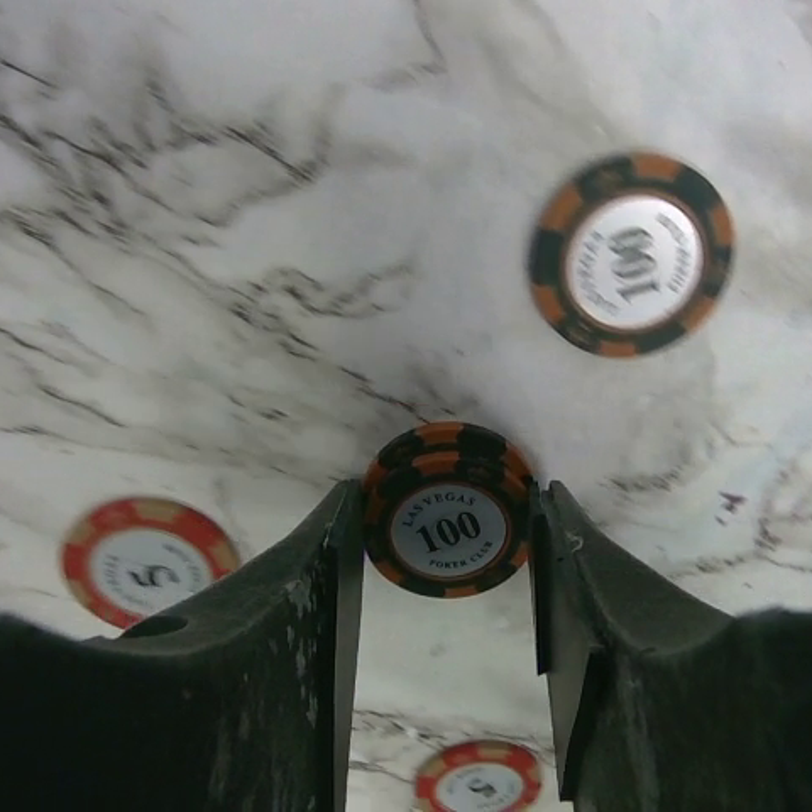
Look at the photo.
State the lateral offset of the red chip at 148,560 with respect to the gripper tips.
7.4 cm to the left
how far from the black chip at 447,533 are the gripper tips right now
0.9 cm
